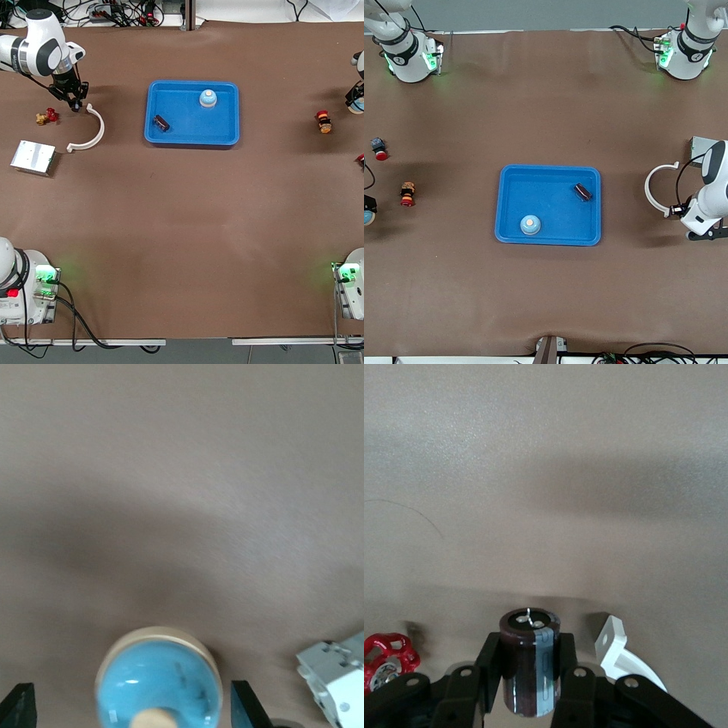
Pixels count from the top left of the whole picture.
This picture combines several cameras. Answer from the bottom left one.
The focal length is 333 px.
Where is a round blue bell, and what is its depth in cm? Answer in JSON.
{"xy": [157, 706], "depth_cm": 14.1}
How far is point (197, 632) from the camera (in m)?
0.173
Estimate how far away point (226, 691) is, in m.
0.176
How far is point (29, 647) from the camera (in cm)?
17.7
